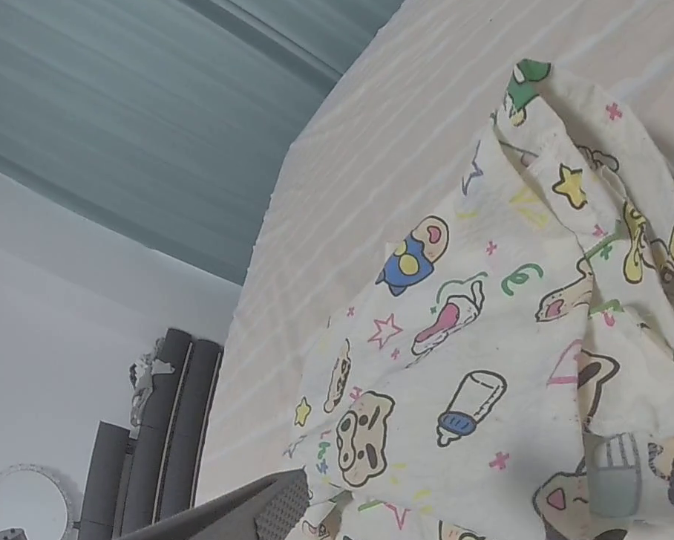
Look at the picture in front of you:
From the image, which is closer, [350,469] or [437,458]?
[437,458]

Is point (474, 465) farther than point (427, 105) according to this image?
No

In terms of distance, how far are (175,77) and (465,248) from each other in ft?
6.065

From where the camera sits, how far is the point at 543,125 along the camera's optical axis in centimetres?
14.0

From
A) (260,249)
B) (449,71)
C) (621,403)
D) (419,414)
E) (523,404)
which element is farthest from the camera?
(260,249)

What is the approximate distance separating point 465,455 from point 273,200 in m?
1.214

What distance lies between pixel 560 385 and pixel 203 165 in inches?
82.83

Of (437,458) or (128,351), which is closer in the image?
(437,458)

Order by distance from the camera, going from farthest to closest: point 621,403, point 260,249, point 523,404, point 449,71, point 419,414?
1. point 260,249
2. point 449,71
3. point 419,414
4. point 523,404
5. point 621,403

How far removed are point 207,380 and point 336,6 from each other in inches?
79.97

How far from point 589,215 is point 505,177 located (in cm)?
4.2

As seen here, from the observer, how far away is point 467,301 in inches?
7.73

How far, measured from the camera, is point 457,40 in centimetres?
47.3

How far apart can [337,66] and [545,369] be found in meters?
1.649

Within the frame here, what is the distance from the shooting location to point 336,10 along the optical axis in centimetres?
135.5

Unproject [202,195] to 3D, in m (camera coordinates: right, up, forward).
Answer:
(-0.741, 0.392, 2.148)

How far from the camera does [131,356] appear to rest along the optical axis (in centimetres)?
247.7

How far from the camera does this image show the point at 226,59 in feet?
5.131

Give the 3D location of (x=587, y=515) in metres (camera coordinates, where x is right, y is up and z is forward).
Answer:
(0.073, -0.079, 0.089)

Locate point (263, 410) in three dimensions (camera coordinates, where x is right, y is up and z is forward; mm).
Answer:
(-105, -186, 524)

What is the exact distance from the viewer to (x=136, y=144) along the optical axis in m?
1.935

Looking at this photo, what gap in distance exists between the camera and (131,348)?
2.495 meters

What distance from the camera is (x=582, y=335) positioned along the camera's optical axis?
0.123 metres
